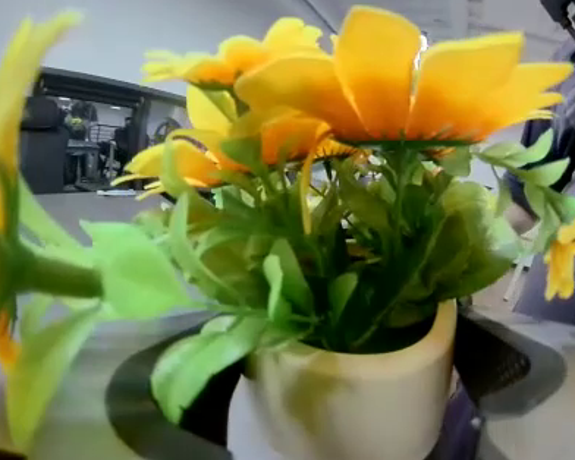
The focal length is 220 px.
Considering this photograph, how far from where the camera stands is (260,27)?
1.891 m

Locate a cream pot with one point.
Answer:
[357,400]

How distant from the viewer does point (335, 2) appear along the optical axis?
1.706 meters

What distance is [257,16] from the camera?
5.914ft

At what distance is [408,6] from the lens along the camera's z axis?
1.384 meters

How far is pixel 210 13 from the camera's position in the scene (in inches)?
59.68

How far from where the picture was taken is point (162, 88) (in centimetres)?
157.4
